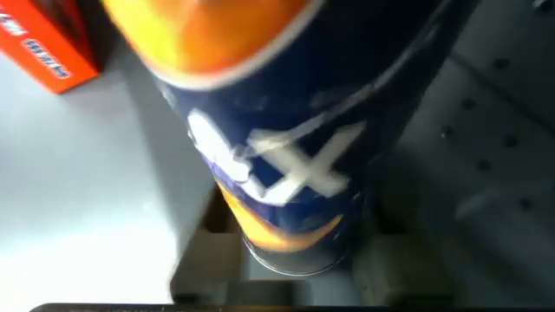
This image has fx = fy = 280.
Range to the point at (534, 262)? 14.8 centimeters
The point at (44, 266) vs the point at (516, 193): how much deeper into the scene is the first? 4.1 centimeters
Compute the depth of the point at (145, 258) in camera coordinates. 18.1 centimeters
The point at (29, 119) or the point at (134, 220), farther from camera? the point at (29, 119)
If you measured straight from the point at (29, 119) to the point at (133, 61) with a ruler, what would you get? 10.6 centimeters
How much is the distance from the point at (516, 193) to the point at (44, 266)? 28.5 centimeters
